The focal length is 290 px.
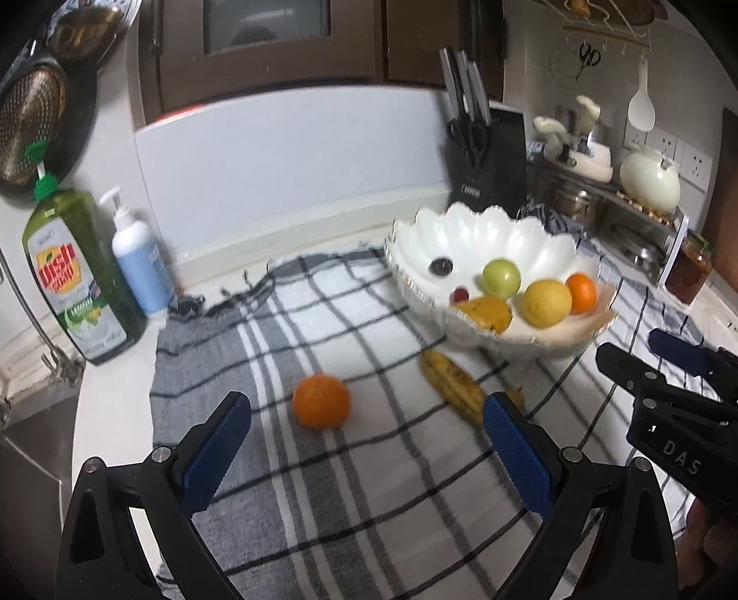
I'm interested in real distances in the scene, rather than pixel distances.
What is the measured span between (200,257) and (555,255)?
1.705 ft

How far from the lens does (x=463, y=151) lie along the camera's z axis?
0.435 metres

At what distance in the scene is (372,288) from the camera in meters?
0.359

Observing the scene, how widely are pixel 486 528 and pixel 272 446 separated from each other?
17.7 centimetres

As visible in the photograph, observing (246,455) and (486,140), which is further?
(486,140)

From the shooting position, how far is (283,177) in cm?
39.0

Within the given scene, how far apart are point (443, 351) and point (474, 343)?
0.143 ft

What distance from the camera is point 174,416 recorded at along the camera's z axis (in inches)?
8.32

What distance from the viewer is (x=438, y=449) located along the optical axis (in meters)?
0.200

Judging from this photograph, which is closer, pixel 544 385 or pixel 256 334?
pixel 544 385

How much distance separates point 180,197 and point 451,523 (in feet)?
1.541

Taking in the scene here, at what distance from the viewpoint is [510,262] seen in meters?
0.311

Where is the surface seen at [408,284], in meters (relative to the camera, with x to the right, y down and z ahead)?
(0.034, -0.013, 0.250)

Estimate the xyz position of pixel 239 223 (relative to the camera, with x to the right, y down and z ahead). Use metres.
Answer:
(-0.194, -0.116, 0.392)

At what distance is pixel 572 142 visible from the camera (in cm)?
42.7

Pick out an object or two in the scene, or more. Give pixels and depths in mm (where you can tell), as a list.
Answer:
- checked cloth [370, 486]: 178 mm
- pump bottle [137, 261]: 266 mm
- knife block [489, 157]: 413 mm
- lemon [546, 303]: 263 mm
- spotted banana [451, 386]: 221 mm
- green dish soap bottle [75, 274]

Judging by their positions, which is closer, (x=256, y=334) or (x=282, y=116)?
(x=256, y=334)

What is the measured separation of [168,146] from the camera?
0.272m
